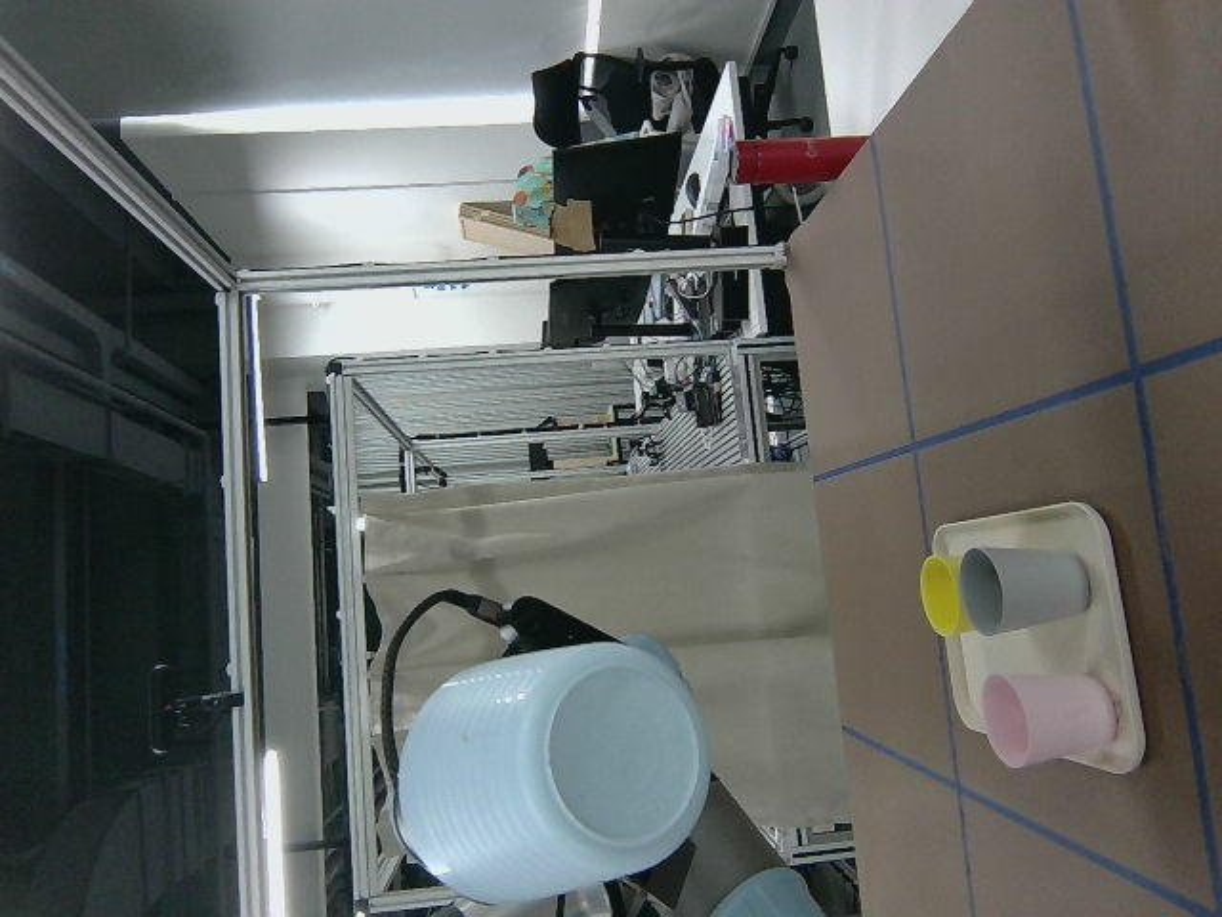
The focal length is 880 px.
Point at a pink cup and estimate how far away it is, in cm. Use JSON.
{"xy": [1041, 717], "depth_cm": 70.1}
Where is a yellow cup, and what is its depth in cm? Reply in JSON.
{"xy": [940, 572], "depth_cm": 84.6}
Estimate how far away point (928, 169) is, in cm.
97.2
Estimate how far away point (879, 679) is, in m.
1.228
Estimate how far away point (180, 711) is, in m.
1.285
